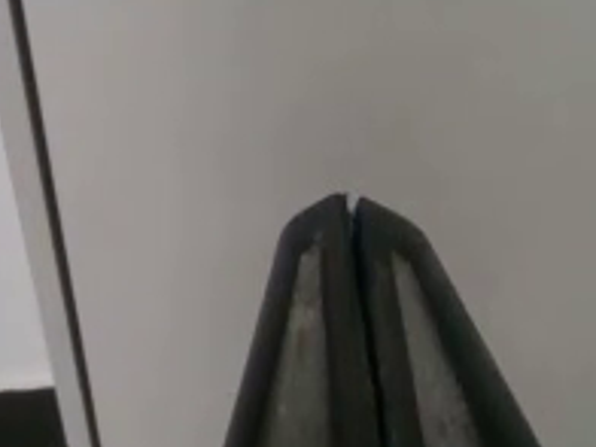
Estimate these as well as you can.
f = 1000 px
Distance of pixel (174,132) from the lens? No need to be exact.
About 28 centimetres
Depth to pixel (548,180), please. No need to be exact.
About 31 centimetres
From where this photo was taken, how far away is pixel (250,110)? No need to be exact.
About 28 centimetres
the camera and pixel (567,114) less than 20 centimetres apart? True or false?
False
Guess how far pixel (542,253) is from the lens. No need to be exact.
About 32 centimetres
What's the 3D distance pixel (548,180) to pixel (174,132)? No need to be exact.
About 11 centimetres
